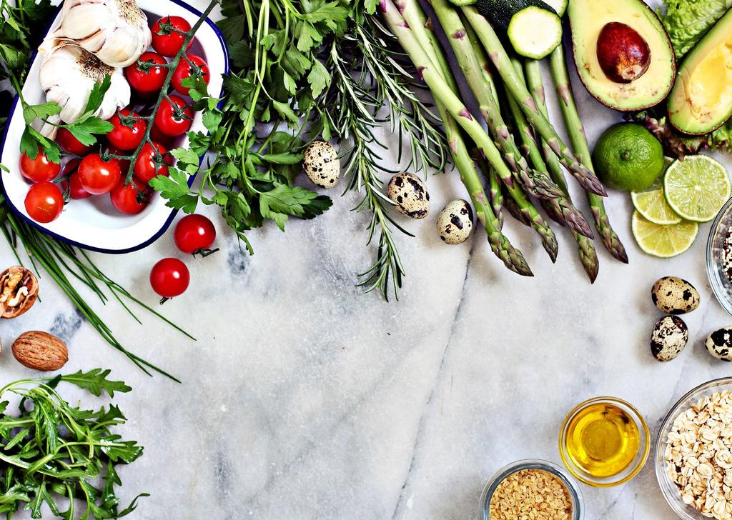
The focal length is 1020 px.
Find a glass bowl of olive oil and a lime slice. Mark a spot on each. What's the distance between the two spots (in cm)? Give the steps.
Glass bowl of olive oil: pixel (605, 441), depth ~ 72.1 cm
Lime slice: pixel (663, 236), depth ~ 72.1 cm
Gap across the image ~ 15.1 cm
Depth gap = 72.1 - 72.1 = 0.0 cm
Distance = sqrt(gap across the image**2 + depth gap**2) = sqrt(15.1**2 + 0.0**2) = 15.1 cm
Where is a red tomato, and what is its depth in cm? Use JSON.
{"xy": [99, 174], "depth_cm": 64.6}
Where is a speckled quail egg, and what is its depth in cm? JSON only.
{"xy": [322, 163], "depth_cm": 69.0}
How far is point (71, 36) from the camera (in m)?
0.625
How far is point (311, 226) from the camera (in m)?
0.723
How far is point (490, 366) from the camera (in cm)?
72.8
